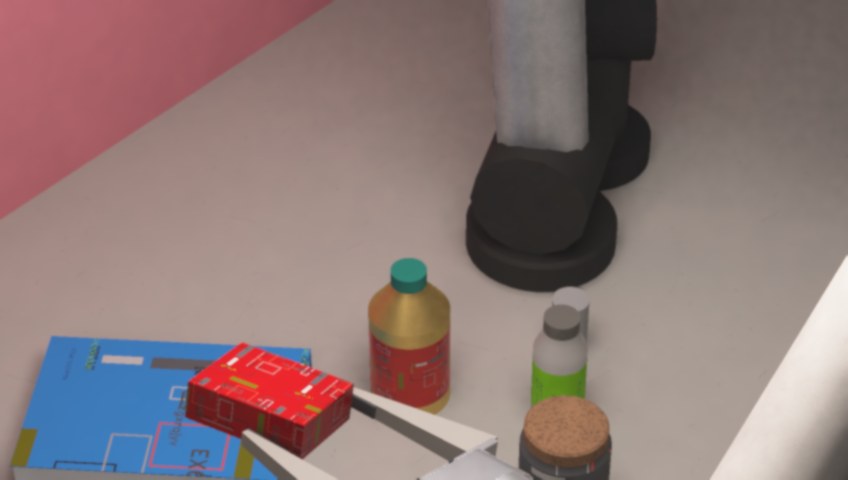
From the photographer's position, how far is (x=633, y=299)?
5.900 ft

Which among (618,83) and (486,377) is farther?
(618,83)

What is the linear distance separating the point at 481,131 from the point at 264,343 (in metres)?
0.366

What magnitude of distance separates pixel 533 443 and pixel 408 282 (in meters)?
0.183

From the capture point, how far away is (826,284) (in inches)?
71.34

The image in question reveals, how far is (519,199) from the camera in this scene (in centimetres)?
175.2

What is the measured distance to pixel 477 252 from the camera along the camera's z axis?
5.953 ft

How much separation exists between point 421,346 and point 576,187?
21.2 centimetres

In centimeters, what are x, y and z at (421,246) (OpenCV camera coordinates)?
(-0.2, 0.6, 185.6)

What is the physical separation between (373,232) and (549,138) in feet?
0.751

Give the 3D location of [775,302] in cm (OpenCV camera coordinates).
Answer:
(31.7, 5.6, 179.4)

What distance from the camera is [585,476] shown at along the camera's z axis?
151.0 cm

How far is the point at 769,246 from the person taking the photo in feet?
6.080

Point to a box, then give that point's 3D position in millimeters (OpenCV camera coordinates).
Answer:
(269,399), at (-99, 102, 1276)

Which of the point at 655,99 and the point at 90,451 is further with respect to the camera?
the point at 655,99

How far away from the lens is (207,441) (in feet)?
5.334

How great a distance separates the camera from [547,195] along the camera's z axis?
1.740 m

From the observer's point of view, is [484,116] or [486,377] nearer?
[486,377]
